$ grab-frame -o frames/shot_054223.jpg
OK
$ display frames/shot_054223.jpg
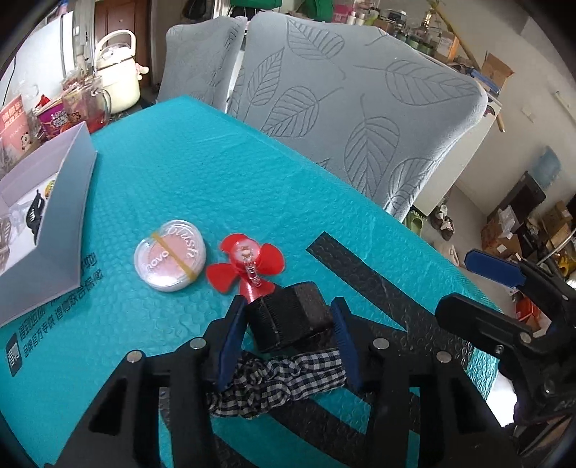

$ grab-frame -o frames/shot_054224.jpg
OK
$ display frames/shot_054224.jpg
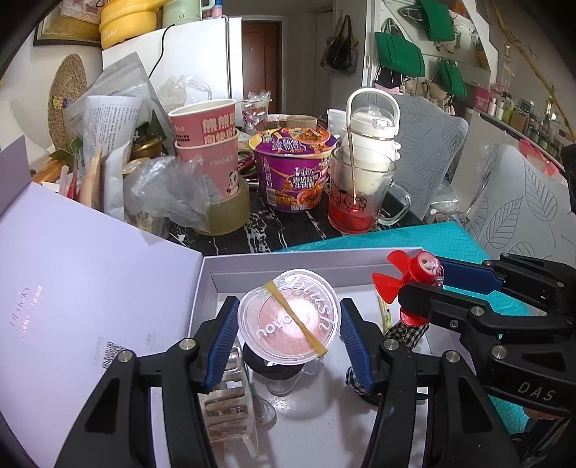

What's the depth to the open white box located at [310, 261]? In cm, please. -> ~20.2 centimetres
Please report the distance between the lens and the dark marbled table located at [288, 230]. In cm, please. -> ~32.0 centimetres
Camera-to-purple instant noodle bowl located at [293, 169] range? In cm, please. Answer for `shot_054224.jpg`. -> ~28.8 centimetres
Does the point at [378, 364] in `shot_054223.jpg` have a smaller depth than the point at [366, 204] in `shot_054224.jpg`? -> Yes
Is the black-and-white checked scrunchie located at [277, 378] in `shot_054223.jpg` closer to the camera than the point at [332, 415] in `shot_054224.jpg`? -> Yes
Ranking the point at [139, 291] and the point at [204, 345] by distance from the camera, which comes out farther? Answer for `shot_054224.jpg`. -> The point at [139, 291]
